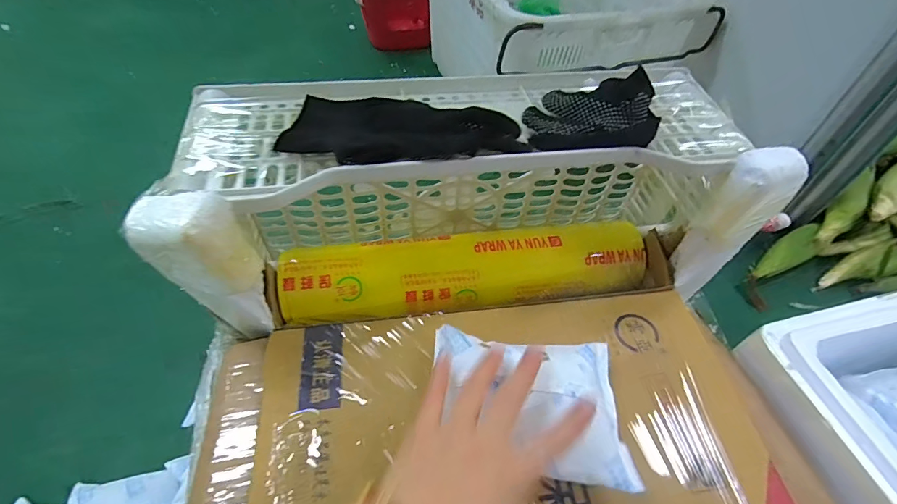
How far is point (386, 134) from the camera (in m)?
0.343
